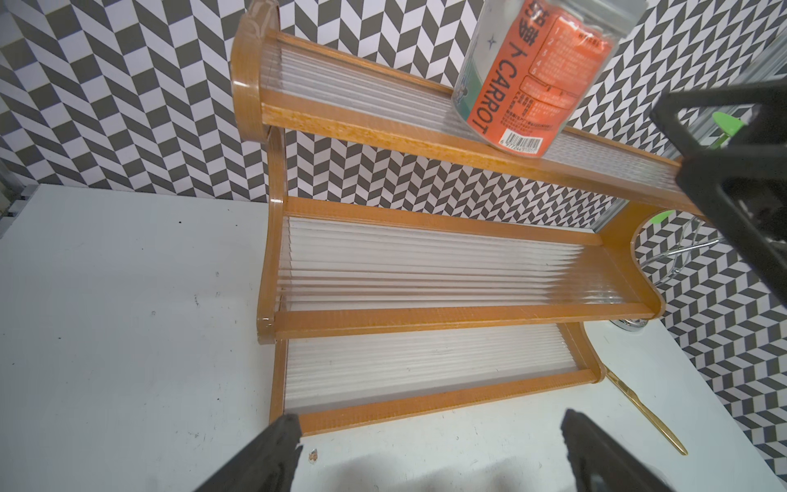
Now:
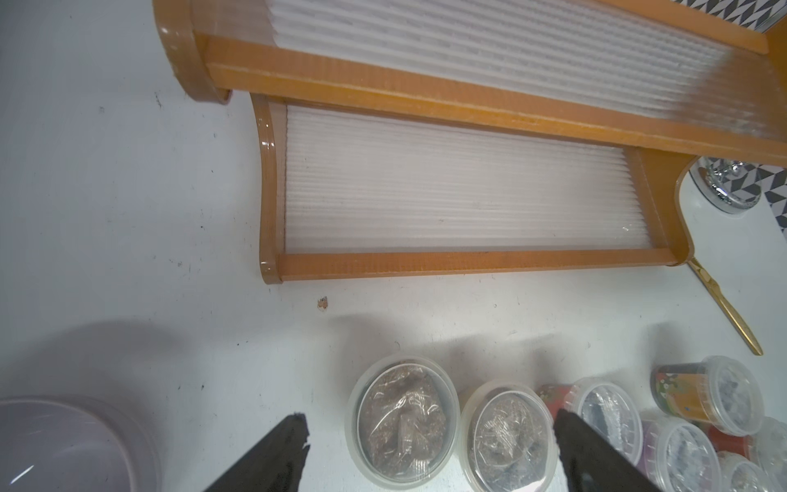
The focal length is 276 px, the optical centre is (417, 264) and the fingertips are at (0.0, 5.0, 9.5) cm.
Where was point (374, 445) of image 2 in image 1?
out of view
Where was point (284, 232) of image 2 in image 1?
[284, 395]
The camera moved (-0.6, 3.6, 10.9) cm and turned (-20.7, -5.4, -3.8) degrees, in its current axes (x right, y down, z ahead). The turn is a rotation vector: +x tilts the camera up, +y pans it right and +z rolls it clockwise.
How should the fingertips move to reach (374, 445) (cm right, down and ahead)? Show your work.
In image 1: out of view, so can't triangulate
Estimated depth ~ 18.2 cm
Right of the camera ~ -2.9 cm
Down from the camera ~ 11.2 cm
Offset = (right, down, depth) - fingertips = (-2.9, 11.2, 18.2) - (0.0, 5.0, 9.5) = (-2.9, 6.2, 8.7) cm
Would the fingertips close on that exact spot? no
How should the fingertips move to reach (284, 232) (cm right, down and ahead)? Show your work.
In image 1: (284, 395)
Lens distortion: small, but non-square pixels can throw off triangulation
Estimated depth ~ 25.0 cm
Right of the camera ~ -12.1 cm
Down from the camera ~ -2.7 cm
Offset = (right, down, depth) - fingertips = (-12.1, -2.7, 25.0) - (0.0, 5.0, 9.5) = (-12.1, -7.7, 15.5) cm
Would the fingertips close on that exact spot? no
